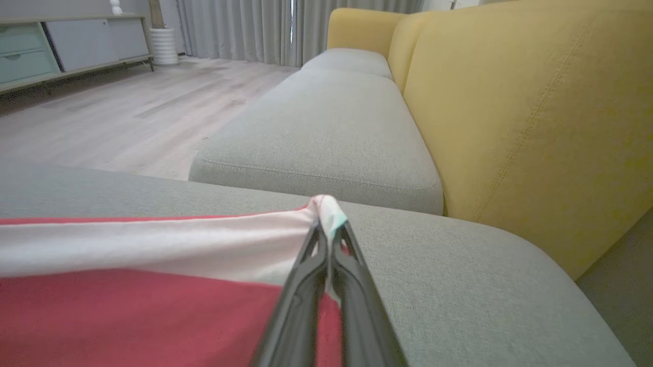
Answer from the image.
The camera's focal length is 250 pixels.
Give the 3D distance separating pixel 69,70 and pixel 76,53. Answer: around 0.5 feet
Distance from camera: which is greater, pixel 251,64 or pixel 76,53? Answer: pixel 251,64
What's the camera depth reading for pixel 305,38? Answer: around 10.0 feet
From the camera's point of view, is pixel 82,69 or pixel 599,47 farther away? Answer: pixel 82,69
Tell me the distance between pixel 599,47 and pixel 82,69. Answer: around 9.1 feet
